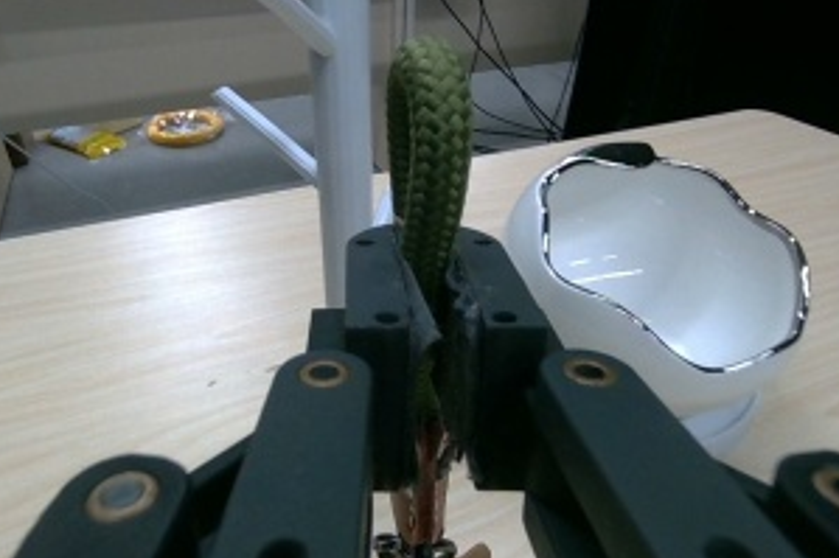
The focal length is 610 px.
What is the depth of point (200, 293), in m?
0.394
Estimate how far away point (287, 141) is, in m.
0.220
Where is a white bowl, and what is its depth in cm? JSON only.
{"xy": [666, 273], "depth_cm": 33.1}
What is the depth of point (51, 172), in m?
1.995
